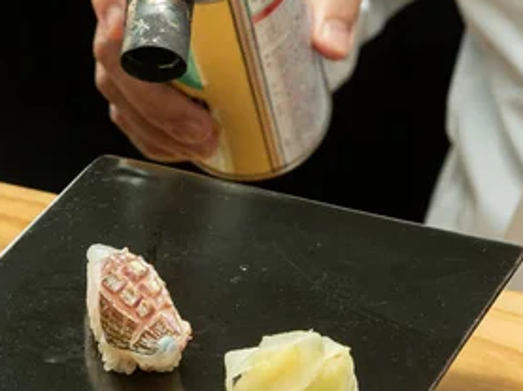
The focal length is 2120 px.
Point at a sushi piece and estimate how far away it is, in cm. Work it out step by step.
Location: (133, 314)
Edge pixels: (99, 244), (161, 371)
Size in pixels = sqrt((161 - 99)^2 + (371 - 244)^2) = 141 px
Physical size: about 5.7 cm
Depth = focal length * physical size / size in pixels = 2120 * 5.7 / 141 = 85.7 cm
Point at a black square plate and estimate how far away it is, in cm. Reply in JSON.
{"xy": [229, 305], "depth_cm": 90.0}
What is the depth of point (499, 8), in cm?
128.2
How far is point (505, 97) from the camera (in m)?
1.288
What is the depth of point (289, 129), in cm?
106.2
